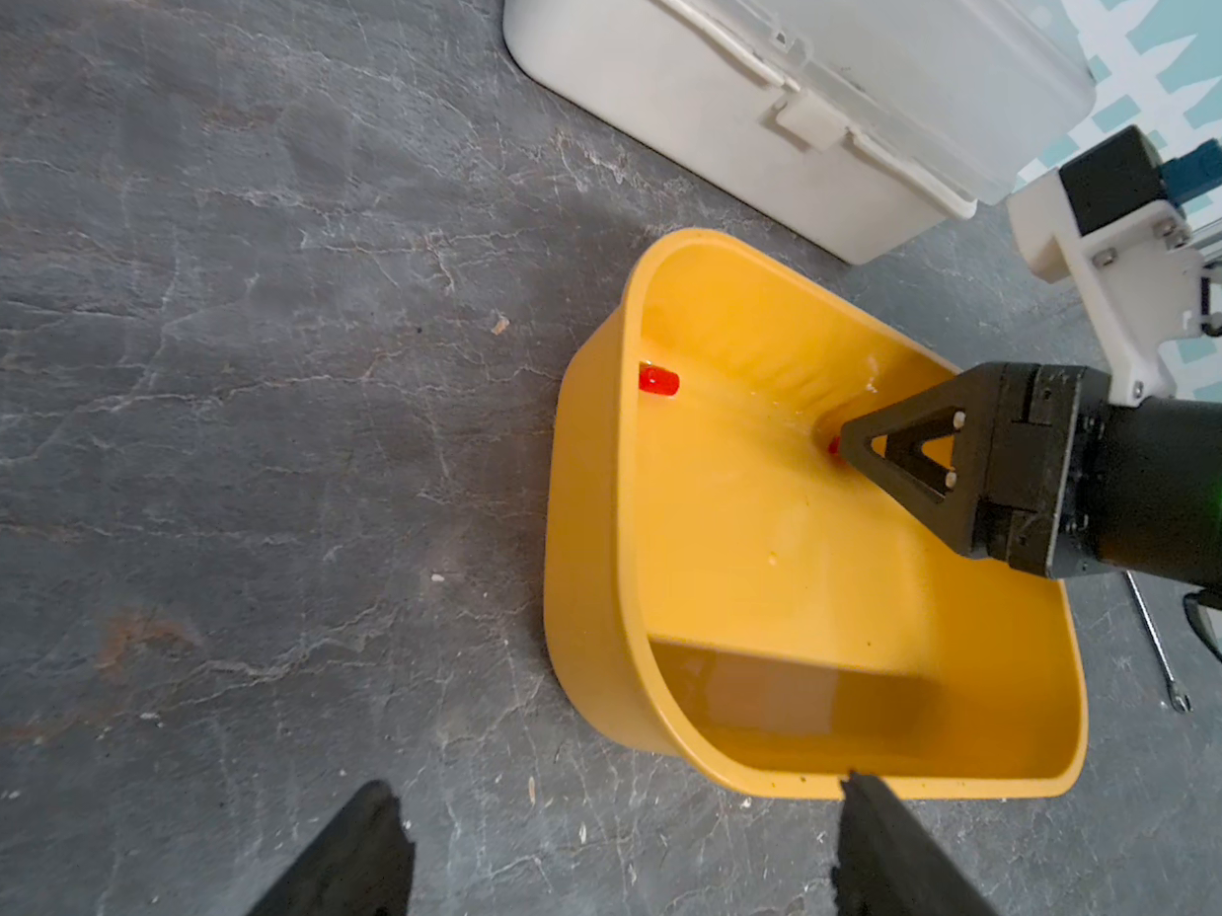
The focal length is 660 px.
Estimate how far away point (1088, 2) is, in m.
0.515
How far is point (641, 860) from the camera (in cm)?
21.2
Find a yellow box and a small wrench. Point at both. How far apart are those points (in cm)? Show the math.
Yellow box: at (775, 639), depth ≈ 27.1 cm
Small wrench: at (1177, 692), depth ≈ 50.1 cm
Difference across the image ≈ 37.6 cm
Depth difference = 50.1 - 27.1 = 23.0 cm
Total distance = √(difference across the image² + depth difference²) = √(37.6² + 23.0²) = 44.1 cm
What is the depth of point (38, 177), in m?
0.173
